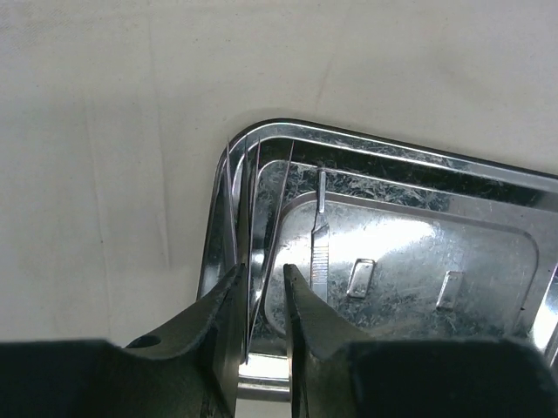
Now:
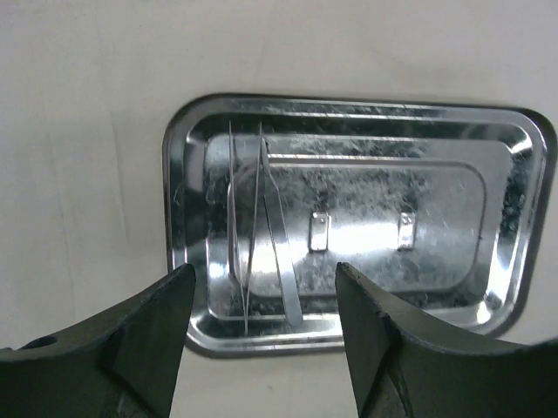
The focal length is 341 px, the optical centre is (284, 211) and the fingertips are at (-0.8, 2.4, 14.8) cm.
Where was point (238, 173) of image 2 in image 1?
[289, 204]
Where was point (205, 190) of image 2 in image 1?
[251, 216]
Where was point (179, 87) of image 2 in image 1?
[235, 104]
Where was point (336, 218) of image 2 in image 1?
[381, 266]
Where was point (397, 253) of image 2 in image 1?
[435, 312]
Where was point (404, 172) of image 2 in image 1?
[459, 230]
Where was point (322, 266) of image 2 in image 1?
[356, 313]
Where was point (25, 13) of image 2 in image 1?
[73, 23]
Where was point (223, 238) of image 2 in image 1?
[260, 269]
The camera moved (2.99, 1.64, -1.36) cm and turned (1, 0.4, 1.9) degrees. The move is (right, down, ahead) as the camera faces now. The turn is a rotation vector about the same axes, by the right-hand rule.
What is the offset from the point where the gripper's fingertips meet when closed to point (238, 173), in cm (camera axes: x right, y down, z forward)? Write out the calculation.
In image 1: (289, 204)
Lens distortion: small
Corrected for the turn = (289, 204) rotated by (-1, -0.4, -1.9) degrees = (286, 210)
Parallax in x = 286 - 238 = 48 px
Pixels from centre = 286 - 284 = 2 px
Depth = (focal length * move right - pixels from centre * move ahead) / parallax = (341 * 2.99 - 2 * (-1.36)) / 48 = (1019.59 - (-2.72)) / 48 = 1022.31 / 48 = 21.3 cm
Right of the camera = (x - centre x) * depth / focal length = (238 - 284) * 21.3 / 341 = -2.9 cm
Down from the camera = (y - centre y) * depth / focal length = (173 - 211) * 21.3 / 341 = -2.4 cm
From the fingertips = (right, down, depth) - fingertips = (-2.9, -2.4, 21.3) - (-0.8, 2.4, 14.8) = (-2.1, -4.8, 6.5) cm
Would closing now pinch that exact spot? no
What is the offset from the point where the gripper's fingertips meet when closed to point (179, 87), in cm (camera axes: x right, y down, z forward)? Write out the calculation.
In image 1: (235, 104)
Lens distortion: small
Corrected for the turn = (235, 104) rotated by (-1, -0.4, -1.9) degrees = (229, 112)
Parallax in x = 229 - 179 = 50 px
Pixels from centre = 229 - 284 = -55 px
Depth = (focal length * move right - pixels from centre * move ahead) / parallax = (341 * 2.99 - (-55) * (-1.36)) / 50 = (1019.59 - 74.8) / 50 = 944.79 / 50 = 18.9 cm
Right of the camera ≈ -5.9 cm
Down from the camera ≈ -7.0 cm
From the fingertips = (right, down, depth) - fingertips = (-5.9, -7.0, 18.9) - (-0.8, 2.4, 14.8) = (-5.1, -9.4, 4.1) cm
Would closing now pinch that exact spot? no
